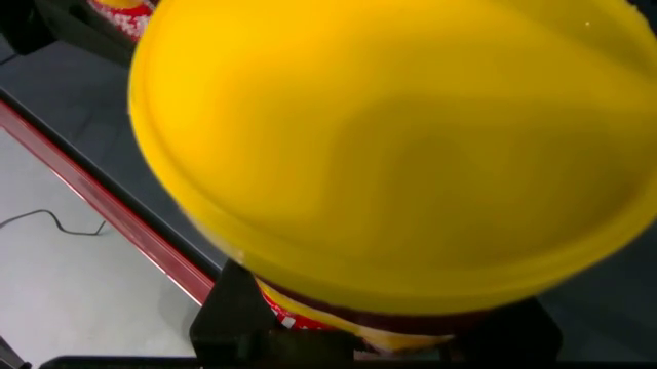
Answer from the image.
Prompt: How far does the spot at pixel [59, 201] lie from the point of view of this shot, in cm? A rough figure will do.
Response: 130 cm

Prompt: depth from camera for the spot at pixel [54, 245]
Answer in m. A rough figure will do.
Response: 1.23 m

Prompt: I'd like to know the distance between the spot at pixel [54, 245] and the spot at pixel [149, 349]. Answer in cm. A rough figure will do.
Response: 55 cm

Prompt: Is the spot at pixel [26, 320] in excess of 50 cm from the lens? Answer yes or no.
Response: Yes

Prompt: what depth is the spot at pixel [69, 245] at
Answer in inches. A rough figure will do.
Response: 48 in

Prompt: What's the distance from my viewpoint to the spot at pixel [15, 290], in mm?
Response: 1156 mm

